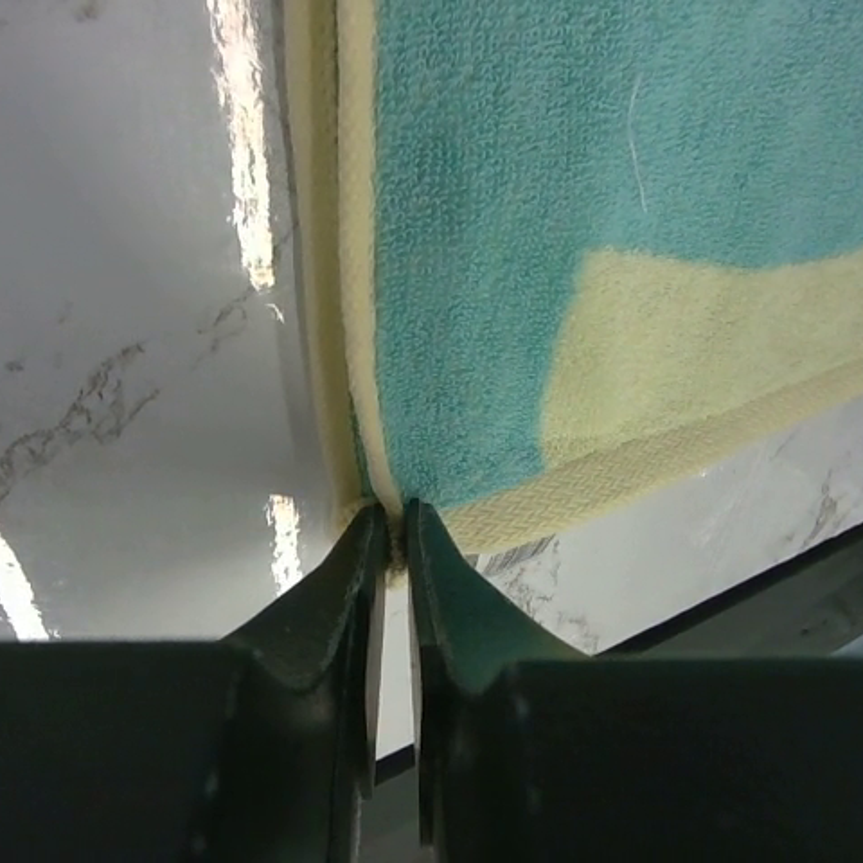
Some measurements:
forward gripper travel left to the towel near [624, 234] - 1.4in
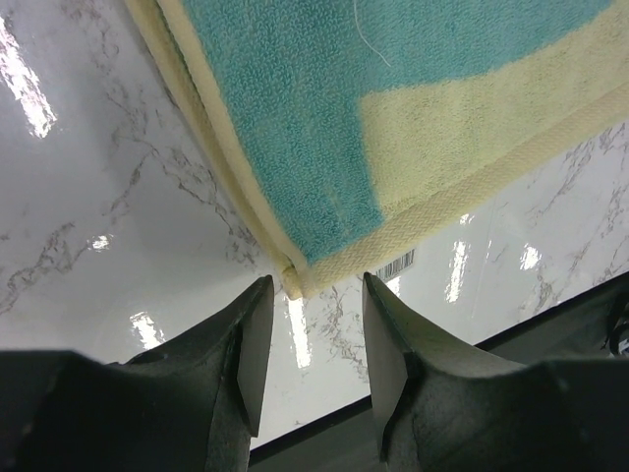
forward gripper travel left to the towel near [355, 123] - 1.5in
